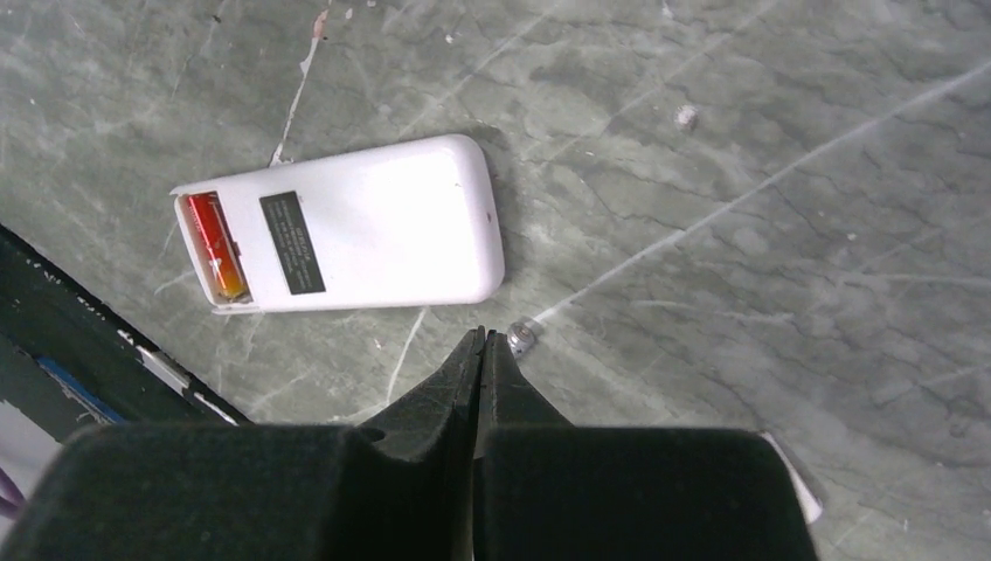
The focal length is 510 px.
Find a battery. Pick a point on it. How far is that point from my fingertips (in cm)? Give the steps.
Where the fingertips would meet: pixel (485, 341), depth ≈ 14.9 cm
Battery: pixel (205, 203), depth ≈ 19.6 cm
Ahead = object depth - fingertip depth = 19.6 - 14.9 = 4.7 cm
Right of the fingertips ≈ -11.1 cm
Down from the fingertips ≈ -4.7 cm
Distance = √(ahead² + right² + down²) = √(4.7² + (-11.1)² + (-4.7)²) = 12.9 cm
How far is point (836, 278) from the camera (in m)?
0.14
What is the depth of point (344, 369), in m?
0.22
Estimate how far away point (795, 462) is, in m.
0.17
